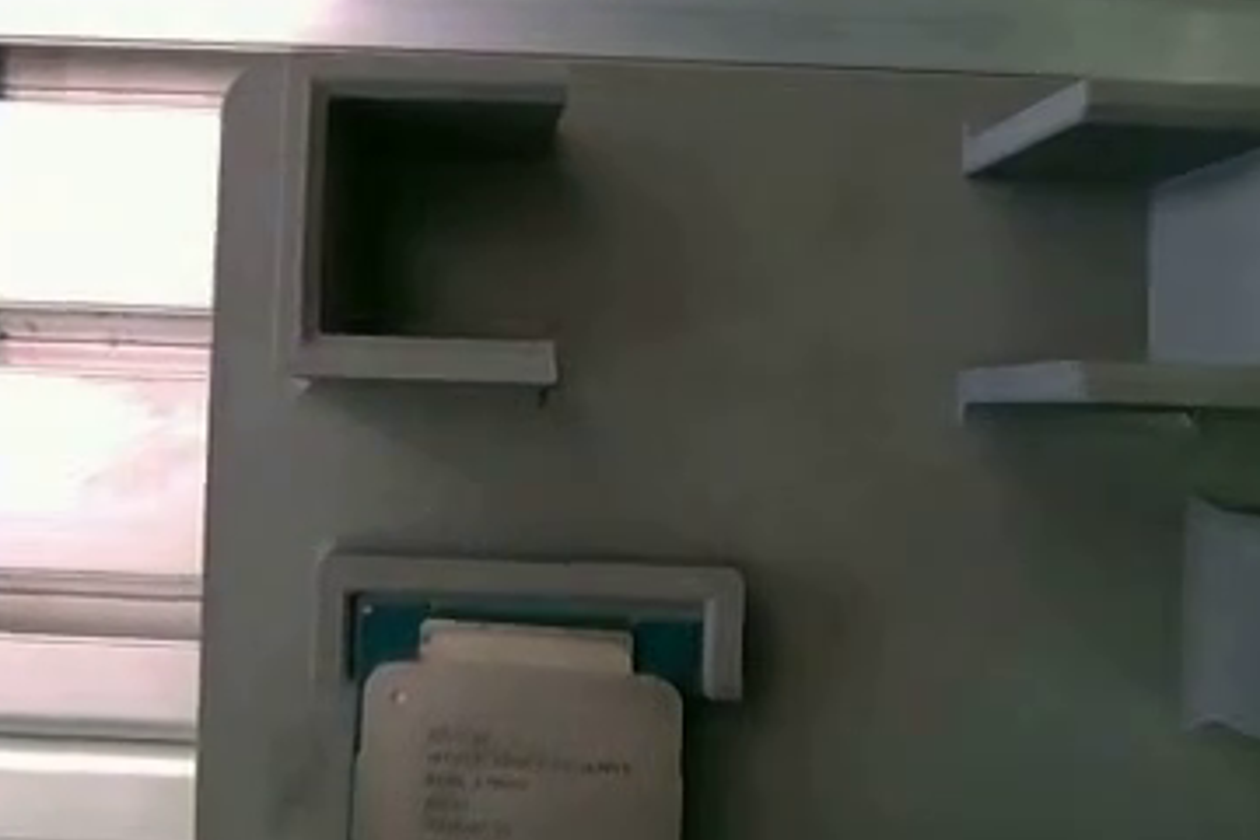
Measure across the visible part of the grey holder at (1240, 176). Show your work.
Real size ≈ 3.8 cm
Edges: (1158, 89), (1158, 407)
Apparent size = 407 - 89 = 318 px
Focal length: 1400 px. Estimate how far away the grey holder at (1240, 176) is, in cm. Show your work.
Depth = focal length * real size / apparent size = 1400 * 3.8 / 318 = 16.7 cm
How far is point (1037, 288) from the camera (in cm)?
20.1
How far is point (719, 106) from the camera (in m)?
0.202
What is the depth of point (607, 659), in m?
0.186
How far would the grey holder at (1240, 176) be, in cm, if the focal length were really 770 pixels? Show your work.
Depth = focal length * real size / apparent size = 770 * 3.8 / 318 = 9.2 cm
